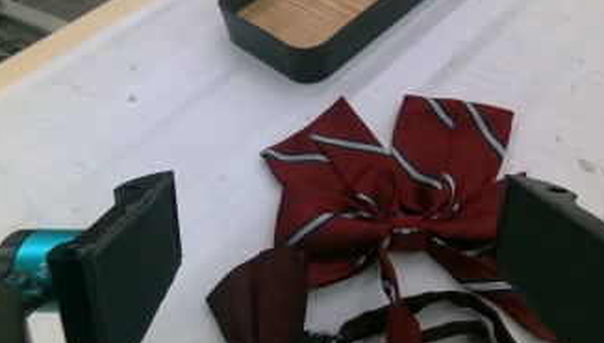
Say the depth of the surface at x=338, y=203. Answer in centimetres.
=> 20.4 centimetres or so.
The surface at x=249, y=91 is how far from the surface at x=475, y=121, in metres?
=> Close to 0.144 metres.
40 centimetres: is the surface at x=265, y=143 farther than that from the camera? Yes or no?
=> No.
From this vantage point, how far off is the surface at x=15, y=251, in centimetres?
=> It's about 7.3 centimetres away.
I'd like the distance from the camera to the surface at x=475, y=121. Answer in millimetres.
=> I'd say 231 millimetres.
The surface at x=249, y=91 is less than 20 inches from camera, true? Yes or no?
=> Yes.
